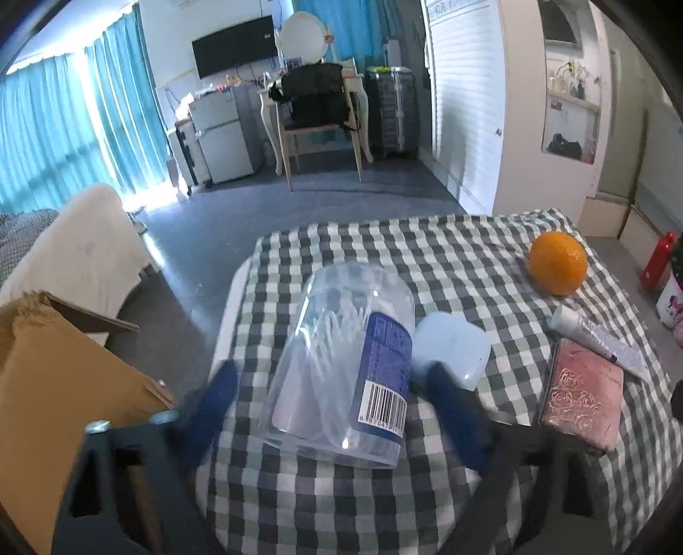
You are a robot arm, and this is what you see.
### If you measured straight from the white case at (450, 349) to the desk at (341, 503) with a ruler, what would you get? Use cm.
About 9.8 cm

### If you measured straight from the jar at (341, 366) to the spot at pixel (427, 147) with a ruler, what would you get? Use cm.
About 195.7 cm

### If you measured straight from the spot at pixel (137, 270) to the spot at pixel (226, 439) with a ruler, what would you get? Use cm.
About 128.7 cm

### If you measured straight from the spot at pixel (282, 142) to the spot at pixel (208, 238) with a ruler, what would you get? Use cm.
About 71.0 cm

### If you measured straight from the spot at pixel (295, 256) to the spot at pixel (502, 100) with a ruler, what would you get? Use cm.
About 97.0 cm

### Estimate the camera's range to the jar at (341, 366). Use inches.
About 3.6 in

